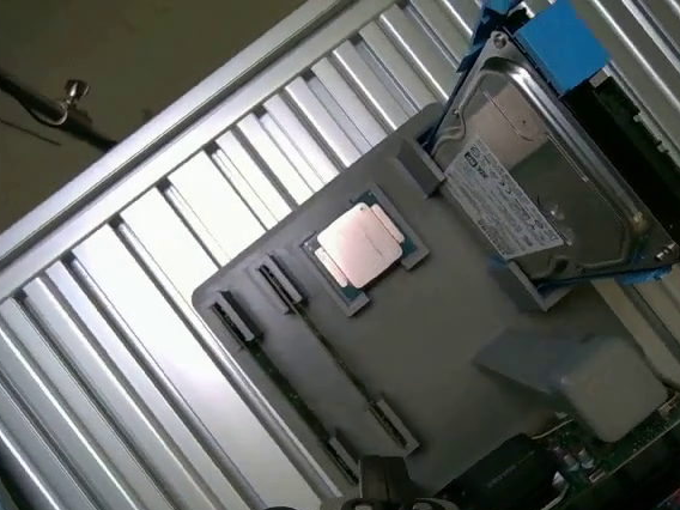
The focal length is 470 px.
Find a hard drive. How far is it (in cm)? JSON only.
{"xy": [557, 212], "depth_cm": 19.3}
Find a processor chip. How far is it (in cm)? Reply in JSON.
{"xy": [363, 240], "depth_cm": 28.8}
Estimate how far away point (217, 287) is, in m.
0.30
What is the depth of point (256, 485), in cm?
30.5
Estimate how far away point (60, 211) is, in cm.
30.6
